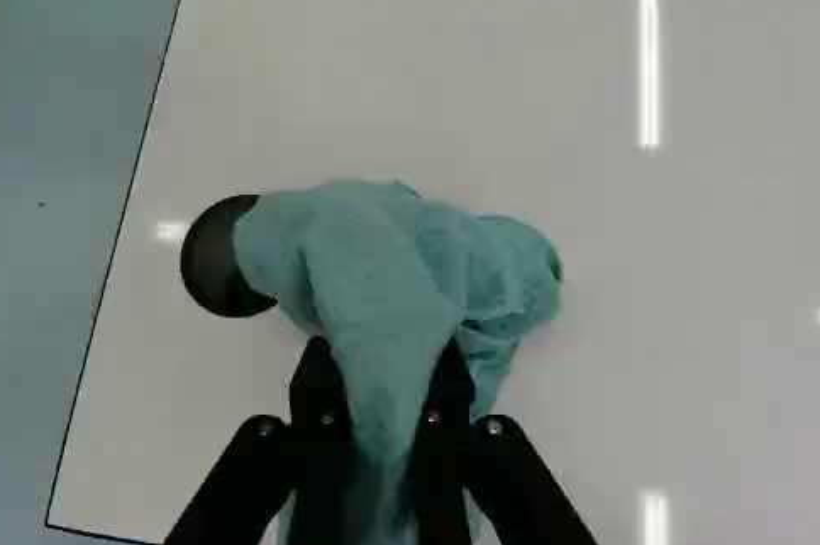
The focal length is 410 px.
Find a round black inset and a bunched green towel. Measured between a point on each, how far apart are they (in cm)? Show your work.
Round black inset: at (217, 259), depth: about 27.0 cm
Bunched green towel: at (404, 247), depth: about 15.1 cm
Offset across the image: about 11.7 cm
Depth offset = 27.0 - 15.1 = 11.9 cm
Distance = sqrt(offset across the image^2 + depth offset^2) = sqrt(11.7^2 + 11.9^2) = 16.7 cm
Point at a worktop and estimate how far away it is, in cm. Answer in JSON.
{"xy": [497, 53], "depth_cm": 31.2}
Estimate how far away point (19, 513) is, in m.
0.976
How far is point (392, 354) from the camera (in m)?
0.127
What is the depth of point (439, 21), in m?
0.322
